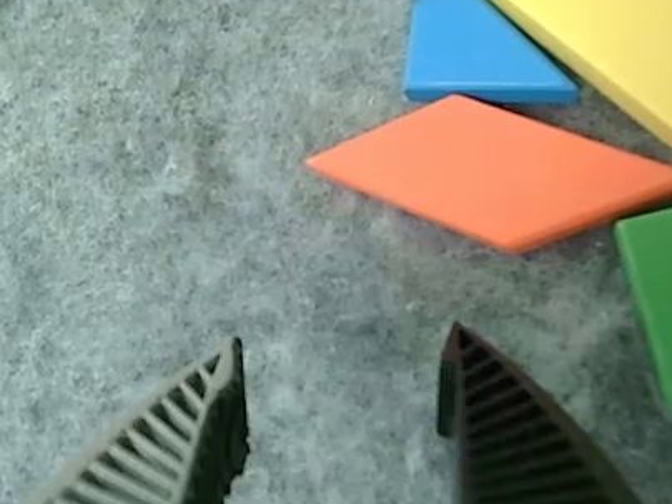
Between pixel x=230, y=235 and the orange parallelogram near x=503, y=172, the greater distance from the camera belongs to pixel x=230, y=235.
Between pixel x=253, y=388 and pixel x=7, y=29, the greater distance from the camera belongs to pixel x=7, y=29.
